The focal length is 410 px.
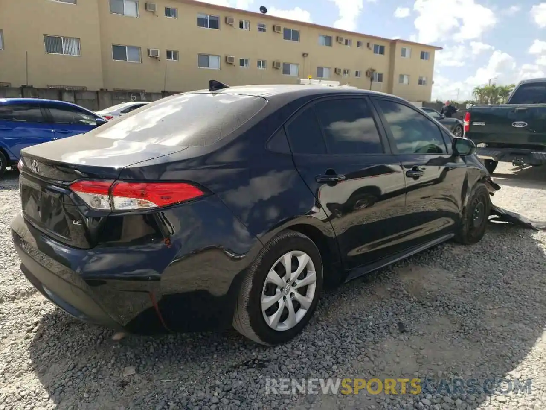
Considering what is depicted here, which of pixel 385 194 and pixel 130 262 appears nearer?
pixel 130 262

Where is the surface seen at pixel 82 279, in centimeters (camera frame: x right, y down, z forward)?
(-97, 38, 212)

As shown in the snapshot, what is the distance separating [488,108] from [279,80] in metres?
21.5

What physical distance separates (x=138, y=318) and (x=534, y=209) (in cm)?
624

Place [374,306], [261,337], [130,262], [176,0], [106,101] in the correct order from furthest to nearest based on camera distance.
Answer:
[176,0] → [106,101] → [374,306] → [261,337] → [130,262]

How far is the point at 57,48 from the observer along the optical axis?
67.5ft

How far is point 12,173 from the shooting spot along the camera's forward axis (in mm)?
8945

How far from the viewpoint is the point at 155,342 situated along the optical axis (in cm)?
273

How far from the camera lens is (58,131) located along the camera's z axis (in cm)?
856

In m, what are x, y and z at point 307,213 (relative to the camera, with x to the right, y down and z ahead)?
(0.22, 0.06, 2.64)

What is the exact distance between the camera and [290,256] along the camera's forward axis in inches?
103

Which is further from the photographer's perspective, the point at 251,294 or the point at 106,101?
the point at 106,101

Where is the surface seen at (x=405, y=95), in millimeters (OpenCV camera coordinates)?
(11761, -9678, 36844)

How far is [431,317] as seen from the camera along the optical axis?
3109 mm

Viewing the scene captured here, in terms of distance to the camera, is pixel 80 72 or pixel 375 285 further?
pixel 80 72

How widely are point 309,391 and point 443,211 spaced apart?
7.95ft

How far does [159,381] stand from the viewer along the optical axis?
2367 mm

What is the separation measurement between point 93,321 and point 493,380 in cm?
229

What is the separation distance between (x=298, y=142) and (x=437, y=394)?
1707mm

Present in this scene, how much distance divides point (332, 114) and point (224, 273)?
4.88 ft

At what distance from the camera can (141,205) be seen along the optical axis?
6.82 feet

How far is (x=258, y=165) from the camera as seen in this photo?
2.46 meters

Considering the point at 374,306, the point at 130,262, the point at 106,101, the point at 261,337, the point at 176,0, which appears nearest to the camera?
the point at 130,262
